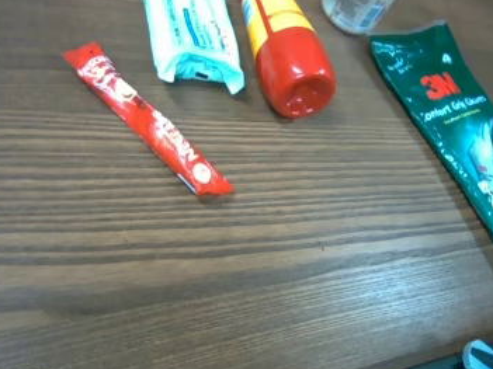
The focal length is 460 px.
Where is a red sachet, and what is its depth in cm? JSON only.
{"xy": [150, 124], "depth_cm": 33.0}
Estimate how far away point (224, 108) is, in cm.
38.1
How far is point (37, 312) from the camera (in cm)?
26.8
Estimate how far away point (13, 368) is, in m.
0.253
